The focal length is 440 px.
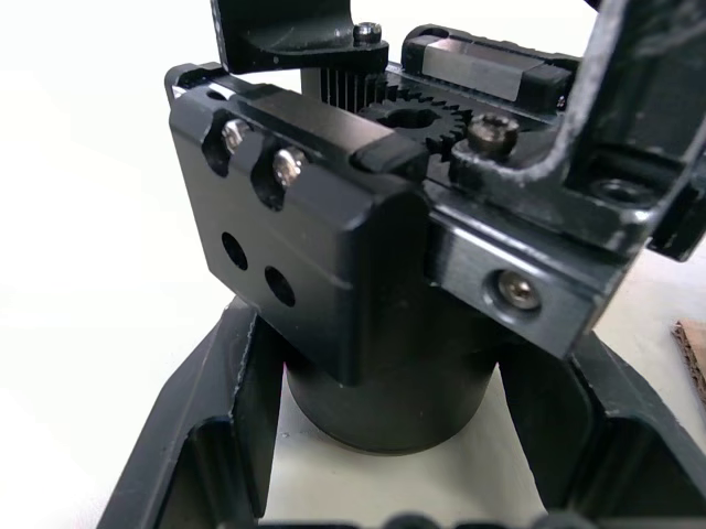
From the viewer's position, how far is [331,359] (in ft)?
0.188

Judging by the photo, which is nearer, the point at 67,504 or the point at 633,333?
the point at 67,504

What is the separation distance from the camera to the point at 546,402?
71 millimetres

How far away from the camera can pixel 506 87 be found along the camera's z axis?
2.58 inches

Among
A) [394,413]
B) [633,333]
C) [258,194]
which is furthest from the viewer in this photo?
[633,333]

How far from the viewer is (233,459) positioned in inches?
2.40

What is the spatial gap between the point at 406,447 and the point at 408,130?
5.8cm

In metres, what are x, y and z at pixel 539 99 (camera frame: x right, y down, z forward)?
(0.028, -0.024, 0.064)

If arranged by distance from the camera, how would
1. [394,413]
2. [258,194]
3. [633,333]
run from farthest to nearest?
[633,333] > [394,413] > [258,194]

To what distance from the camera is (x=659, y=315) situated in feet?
0.392

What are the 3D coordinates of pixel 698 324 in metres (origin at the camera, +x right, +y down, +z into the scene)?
(0.092, 0.016, 0.113)

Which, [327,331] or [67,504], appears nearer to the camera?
[327,331]

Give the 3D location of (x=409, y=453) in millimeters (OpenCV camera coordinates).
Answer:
(12, 39, 88)

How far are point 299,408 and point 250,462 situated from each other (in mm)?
23

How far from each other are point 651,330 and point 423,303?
9.4cm

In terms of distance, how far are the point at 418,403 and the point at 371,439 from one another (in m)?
0.014

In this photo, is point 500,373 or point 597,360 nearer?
point 597,360

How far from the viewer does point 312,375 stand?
0.081 meters

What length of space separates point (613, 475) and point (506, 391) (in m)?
0.025

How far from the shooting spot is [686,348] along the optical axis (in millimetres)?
110

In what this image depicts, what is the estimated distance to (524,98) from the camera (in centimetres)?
6.5

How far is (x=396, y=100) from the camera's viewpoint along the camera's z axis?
69mm
